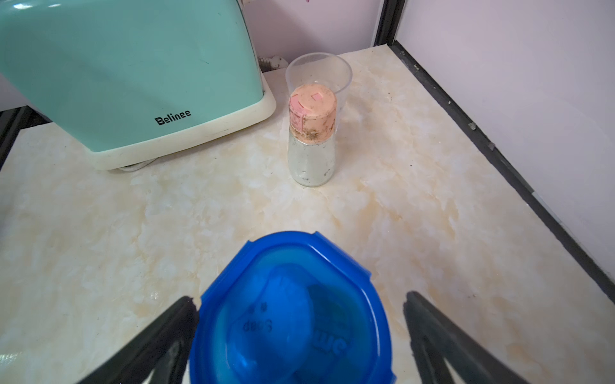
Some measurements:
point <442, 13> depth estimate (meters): 0.357
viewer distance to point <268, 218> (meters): 0.275
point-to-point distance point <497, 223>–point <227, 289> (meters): 0.316
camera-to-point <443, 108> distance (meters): 0.361
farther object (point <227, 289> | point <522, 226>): point <522, 226>
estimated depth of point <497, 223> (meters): 0.261
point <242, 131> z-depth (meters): 0.347
